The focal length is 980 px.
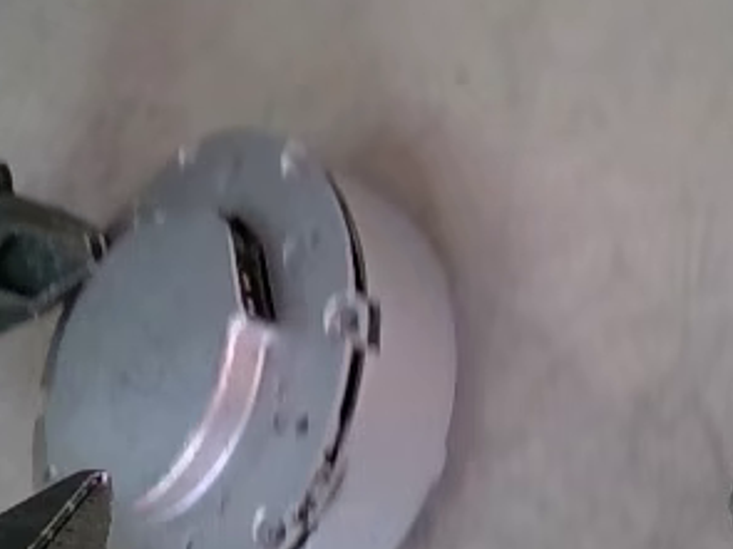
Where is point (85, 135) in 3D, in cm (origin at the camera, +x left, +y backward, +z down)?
(8.9, -31.3, -4.4)

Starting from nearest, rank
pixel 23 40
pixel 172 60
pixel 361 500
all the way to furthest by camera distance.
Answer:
pixel 361 500 → pixel 172 60 → pixel 23 40

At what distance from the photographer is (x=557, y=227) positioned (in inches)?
7.54

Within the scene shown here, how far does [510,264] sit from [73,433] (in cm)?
9.3

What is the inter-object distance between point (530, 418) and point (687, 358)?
29 mm

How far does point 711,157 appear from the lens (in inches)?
6.97

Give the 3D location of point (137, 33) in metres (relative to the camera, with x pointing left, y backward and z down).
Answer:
(0.072, -0.314, -0.076)

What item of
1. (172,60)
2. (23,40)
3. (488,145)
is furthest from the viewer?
(23,40)

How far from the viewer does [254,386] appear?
0.561ft

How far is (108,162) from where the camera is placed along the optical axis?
300 millimetres

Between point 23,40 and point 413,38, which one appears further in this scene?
point 23,40

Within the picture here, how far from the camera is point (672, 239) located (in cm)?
17.6

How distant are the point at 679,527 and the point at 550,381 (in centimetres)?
3.5

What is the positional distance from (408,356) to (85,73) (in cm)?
19.9

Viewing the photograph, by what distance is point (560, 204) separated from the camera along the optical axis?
0.633 feet

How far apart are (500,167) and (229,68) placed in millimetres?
104

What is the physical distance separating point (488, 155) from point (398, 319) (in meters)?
0.052

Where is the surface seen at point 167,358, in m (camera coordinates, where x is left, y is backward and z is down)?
(0.036, -0.178, 0.016)

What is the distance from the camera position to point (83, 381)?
0.644 feet

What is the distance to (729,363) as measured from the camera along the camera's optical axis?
6.35 inches

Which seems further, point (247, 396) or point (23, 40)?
point (23, 40)

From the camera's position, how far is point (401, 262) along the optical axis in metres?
0.183

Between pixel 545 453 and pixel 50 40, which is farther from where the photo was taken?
pixel 50 40
